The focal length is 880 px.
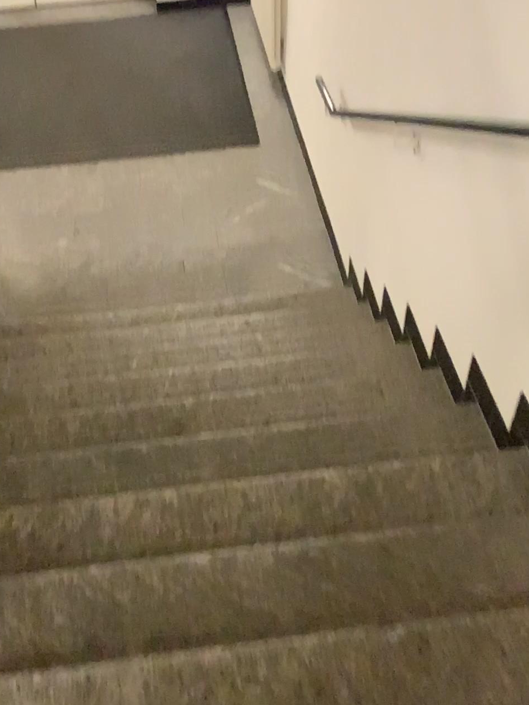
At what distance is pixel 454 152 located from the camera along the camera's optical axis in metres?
2.57

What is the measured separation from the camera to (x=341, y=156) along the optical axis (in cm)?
400

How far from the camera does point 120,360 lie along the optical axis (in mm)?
3385

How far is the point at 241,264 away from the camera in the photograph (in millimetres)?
4471

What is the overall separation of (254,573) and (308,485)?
1.56ft

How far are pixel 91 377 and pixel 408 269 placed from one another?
1210mm

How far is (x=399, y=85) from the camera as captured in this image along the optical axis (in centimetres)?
302

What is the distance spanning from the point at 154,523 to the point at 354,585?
527 mm

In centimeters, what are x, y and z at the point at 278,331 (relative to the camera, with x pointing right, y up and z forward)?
(6, 8, 359)

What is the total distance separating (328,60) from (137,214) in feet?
4.81

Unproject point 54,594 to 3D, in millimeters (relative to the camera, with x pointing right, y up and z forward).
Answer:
(-437, -502, 1813)

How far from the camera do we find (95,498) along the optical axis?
2.21 meters

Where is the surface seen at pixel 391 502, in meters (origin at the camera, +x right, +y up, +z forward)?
(0.30, -0.36, 2.10)

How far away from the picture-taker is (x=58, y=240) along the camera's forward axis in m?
4.74

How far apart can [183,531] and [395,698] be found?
2.24 feet

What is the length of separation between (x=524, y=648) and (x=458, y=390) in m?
1.33

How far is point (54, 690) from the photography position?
1495 millimetres

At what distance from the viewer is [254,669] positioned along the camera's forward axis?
5.01ft
